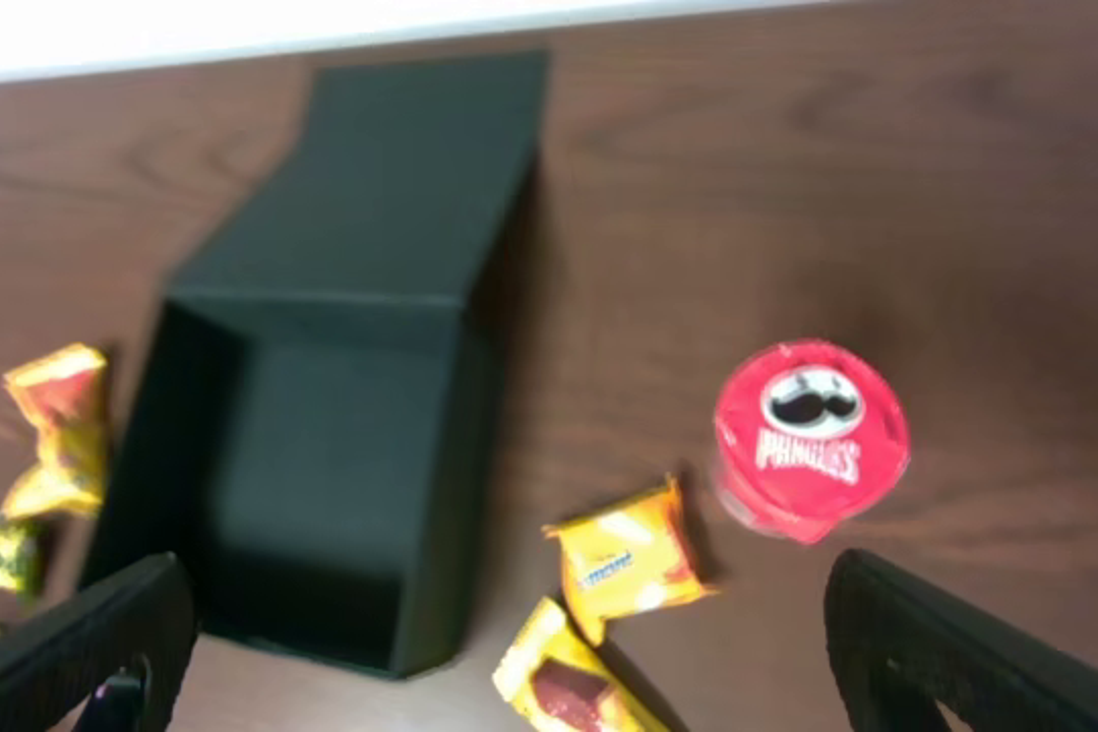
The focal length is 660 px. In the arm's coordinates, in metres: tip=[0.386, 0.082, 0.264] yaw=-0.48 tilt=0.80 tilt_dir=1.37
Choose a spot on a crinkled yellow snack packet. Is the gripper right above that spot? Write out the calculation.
Crinkled yellow snack packet: at (629, 572)
Going straight down, the gripper lands at: (638, 598)
Error right in the image ≈ -0.003 m
Error up in the image ≈ 0.012 m
Image right, in the arm's axes = (cos(yaw), sin(yaw)) = (cos(-0.48), sin(-0.48)) = (0.887, -0.462)
Image up, in the arm's axes = (-sin(yaw), cos(yaw)) = (0.462, 0.887)
Move = error right × image right + error up × image up = -0.003 × (0.887, -0.462) + 0.012 × (0.462, 0.887) = (0.003, 0.012) m
Target = tip + move = (0.386, 0.082) + (0.003, 0.012) = (0.389, 0.094) m
Distance to move = √(0.003² + 0.012²) = 0.012 m
Lined up (within 0.02 m)? 0.012 < 0.02, so yes
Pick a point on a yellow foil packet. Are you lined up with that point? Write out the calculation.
Yellow foil packet: at (556, 684)
Going straight down, the gripper lands at: (638, 598)
Error right in the image ≈ -0.043 m
Error up in the image ≈ -0.041 m
Image right, in the arm's axes = (cos(yaw), sin(yaw)) = (cos(-0.48), sin(-0.48)) = (0.887, -0.462)
Image up, in the arm's axes = (-sin(yaw), cos(yaw)) = (0.462, 0.887)
Move = error right × image right + error up × image up = -0.043 × (0.887, -0.462) + (-0.041) × (0.462, 0.887) = (-0.057, -0.017) m
Target = tip + move = (0.386, 0.082) + (-0.057, -0.017) = (0.329, 0.065) m
Distance to move = √((-0.057)² + (-0.017)²) = 0.059 m
Lined up (within 0.02 m)? 0.059 ≥ 0.02, so no
